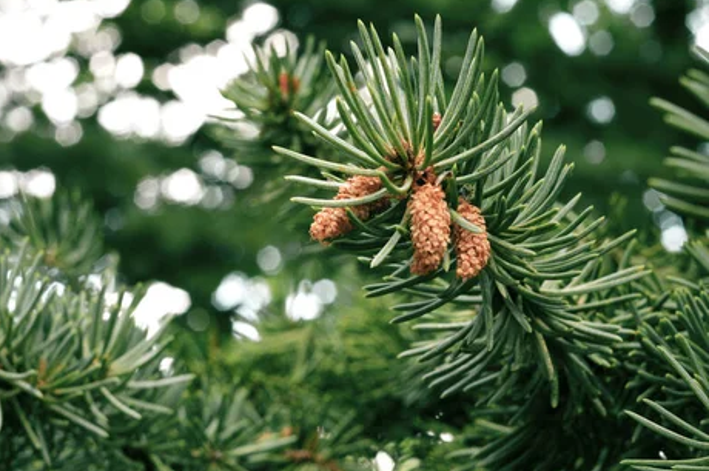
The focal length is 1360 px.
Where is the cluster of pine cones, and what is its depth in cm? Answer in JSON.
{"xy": [421, 225], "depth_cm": 25.0}
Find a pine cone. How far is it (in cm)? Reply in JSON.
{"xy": [429, 228], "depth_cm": 25.0}
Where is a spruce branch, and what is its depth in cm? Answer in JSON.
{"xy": [470, 200], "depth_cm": 26.7}
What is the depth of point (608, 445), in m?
0.321
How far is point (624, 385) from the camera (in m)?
0.310
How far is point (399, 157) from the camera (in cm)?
26.3
